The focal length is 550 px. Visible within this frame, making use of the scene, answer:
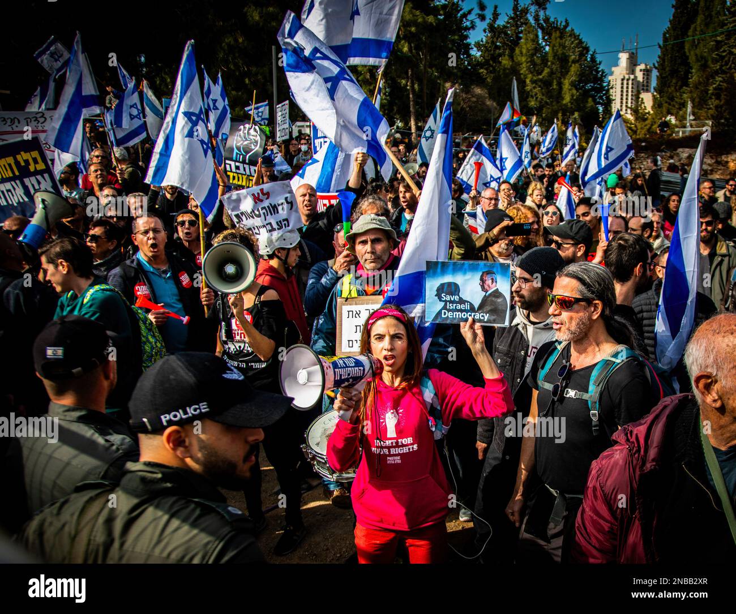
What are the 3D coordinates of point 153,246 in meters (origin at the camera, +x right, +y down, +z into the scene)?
(-1.73, -0.49, 4.41)

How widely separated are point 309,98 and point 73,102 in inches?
167

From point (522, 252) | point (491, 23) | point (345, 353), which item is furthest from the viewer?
point (491, 23)

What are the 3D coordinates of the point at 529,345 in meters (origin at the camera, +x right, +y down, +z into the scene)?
(1.04, 0.25, 3.51)

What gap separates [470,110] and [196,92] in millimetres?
46575

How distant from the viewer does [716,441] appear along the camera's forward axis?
76.3 inches

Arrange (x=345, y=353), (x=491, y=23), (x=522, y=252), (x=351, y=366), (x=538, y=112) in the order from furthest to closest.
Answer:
(x=491, y=23)
(x=538, y=112)
(x=522, y=252)
(x=345, y=353)
(x=351, y=366)

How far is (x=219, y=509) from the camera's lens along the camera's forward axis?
5.07 feet

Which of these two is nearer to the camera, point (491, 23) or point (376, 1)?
point (376, 1)

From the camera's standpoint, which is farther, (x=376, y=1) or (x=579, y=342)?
(x=376, y=1)

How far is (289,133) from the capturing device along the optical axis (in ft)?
37.7

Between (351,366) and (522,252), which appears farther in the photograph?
(522,252)

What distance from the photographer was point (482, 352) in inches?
109

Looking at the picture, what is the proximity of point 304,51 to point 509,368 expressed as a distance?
3.78 metres

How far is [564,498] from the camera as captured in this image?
269 centimetres

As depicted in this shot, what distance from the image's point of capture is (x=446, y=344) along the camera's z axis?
367 cm

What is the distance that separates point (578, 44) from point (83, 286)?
47866 mm

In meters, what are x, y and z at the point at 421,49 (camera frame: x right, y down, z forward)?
(2.85, -13.74, 29.16)

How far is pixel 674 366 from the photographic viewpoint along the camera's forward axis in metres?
3.44

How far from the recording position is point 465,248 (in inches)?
186

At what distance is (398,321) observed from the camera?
2.85 metres

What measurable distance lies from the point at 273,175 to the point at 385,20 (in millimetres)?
3559

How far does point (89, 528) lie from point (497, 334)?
2.89 m
